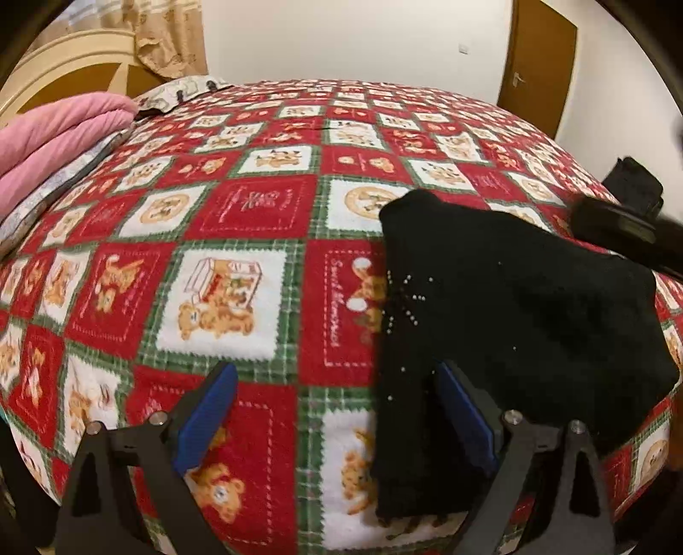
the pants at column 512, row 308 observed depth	128 mm.
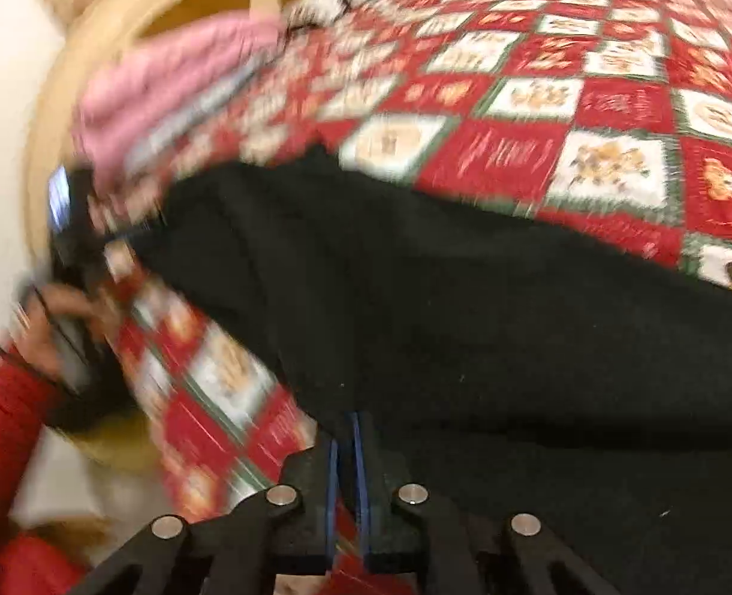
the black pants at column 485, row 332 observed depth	143 mm.
